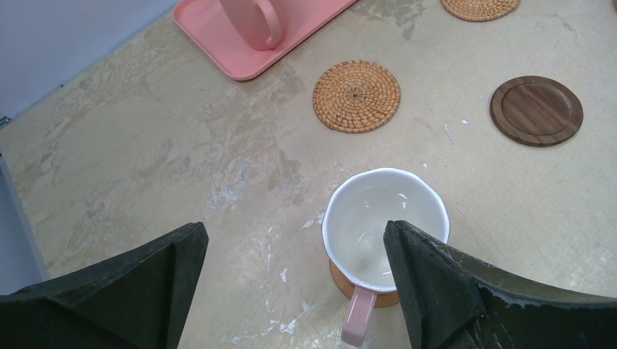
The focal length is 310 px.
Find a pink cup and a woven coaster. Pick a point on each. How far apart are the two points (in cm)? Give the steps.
Pink cup: pixel (255, 16), depth: about 37.5 cm
Woven coaster: pixel (356, 92), depth: about 38.8 cm
Offset in the image plane: about 15.2 cm
Depth offset = 38.8 - 37.5 = 1.3 cm
Total distance = sqrt(offset in the image plane^2 + depth offset^2) = sqrt(15.2^2 + 1.3^2) = 15.3 cm
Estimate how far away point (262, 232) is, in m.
0.34
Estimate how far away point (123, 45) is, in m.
0.50
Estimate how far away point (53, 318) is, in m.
0.06
